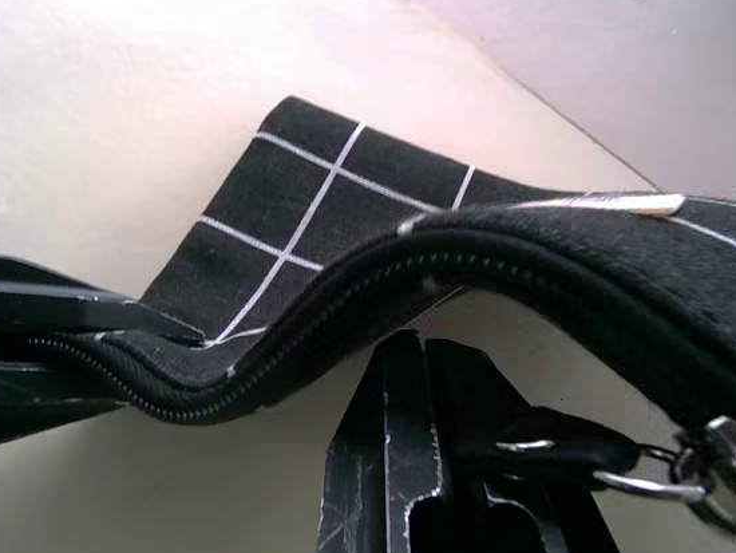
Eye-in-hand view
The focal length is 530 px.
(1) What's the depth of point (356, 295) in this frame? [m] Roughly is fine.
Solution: Depth: 0.07 metres.
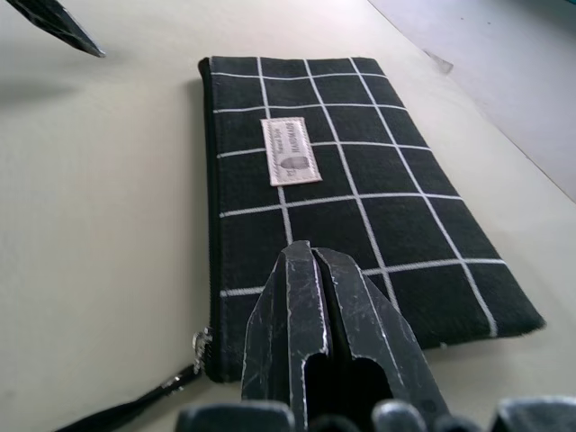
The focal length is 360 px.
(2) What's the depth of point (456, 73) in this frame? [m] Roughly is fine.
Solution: Depth: 0.27 metres.
